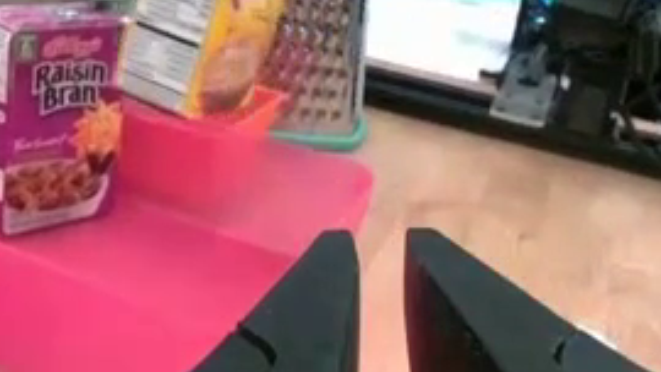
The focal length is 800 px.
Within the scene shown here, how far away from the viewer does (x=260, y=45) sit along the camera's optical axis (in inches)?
15.07

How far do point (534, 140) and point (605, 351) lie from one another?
0.663 m

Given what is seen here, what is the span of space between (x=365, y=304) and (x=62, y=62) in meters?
0.211

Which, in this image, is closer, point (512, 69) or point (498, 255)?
point (498, 255)

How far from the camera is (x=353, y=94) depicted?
0.638 metres

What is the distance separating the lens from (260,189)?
1.582 feet

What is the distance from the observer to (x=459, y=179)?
24.56 inches

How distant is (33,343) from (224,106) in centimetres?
13.5

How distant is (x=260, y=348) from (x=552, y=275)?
458 mm

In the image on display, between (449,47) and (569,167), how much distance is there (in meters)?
0.362

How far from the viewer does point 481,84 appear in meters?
0.795

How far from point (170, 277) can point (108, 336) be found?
120 millimetres

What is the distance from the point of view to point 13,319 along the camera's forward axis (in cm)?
33.6

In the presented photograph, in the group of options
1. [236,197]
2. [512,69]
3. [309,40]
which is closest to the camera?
[236,197]

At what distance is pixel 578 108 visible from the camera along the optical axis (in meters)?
0.715

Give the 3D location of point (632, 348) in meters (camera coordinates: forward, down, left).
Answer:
(0.445, 0.087, -0.164)

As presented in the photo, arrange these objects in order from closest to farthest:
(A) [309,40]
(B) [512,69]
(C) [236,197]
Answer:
(C) [236,197] < (A) [309,40] < (B) [512,69]

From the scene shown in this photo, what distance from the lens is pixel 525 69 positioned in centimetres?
81.4

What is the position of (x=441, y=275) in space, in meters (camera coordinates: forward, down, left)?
(0.090, 0.010, -0.012)

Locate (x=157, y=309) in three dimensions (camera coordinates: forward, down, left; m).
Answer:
(0.300, 0.046, 0.065)

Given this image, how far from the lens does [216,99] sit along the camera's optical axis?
36.6 centimetres

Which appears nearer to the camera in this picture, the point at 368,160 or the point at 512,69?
the point at 368,160

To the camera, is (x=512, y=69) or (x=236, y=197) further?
(x=512, y=69)
